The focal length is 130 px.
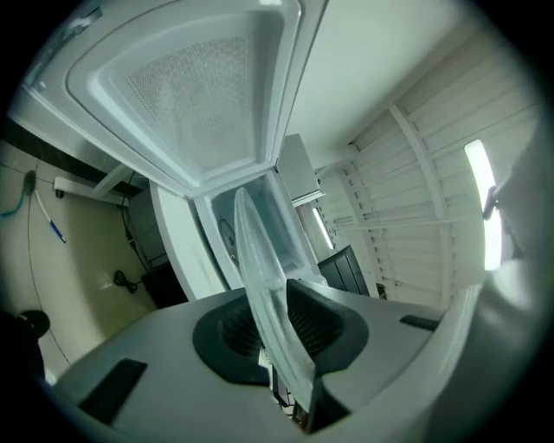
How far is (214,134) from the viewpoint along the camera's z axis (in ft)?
0.53

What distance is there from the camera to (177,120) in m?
0.11

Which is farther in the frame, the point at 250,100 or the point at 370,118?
the point at 370,118

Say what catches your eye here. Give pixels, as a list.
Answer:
- plate (257, 278)

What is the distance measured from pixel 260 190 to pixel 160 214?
0.40m

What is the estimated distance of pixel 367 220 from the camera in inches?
92.22

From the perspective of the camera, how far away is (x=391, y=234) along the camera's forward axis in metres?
1.91

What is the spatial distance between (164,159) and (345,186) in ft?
9.14

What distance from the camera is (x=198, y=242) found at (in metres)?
0.29

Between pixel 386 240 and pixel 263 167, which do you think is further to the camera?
pixel 386 240

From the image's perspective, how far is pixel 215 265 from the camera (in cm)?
33.8

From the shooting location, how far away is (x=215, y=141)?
0.584ft

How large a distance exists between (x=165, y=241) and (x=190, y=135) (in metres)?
0.18

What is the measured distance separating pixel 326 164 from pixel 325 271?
4.601 ft

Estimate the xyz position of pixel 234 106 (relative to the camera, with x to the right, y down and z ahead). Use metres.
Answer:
(-0.056, -0.146, 0.130)

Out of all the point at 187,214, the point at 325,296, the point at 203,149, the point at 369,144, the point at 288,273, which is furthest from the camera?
the point at 369,144

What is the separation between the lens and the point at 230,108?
131 millimetres

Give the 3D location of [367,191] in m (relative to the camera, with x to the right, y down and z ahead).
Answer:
(1.623, -0.538, 2.081)
